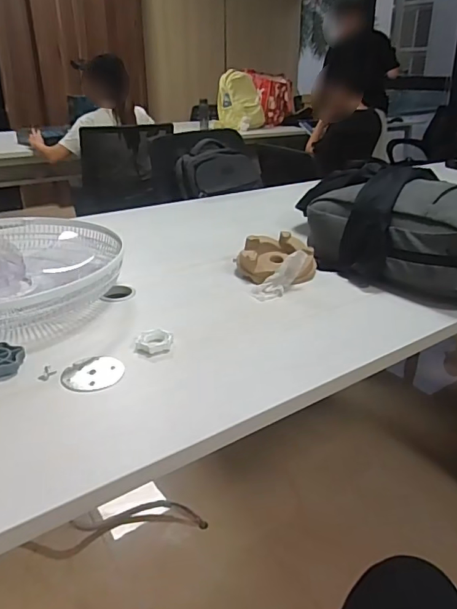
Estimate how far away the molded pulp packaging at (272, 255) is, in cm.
100.8
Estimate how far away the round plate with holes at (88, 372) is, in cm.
68.3
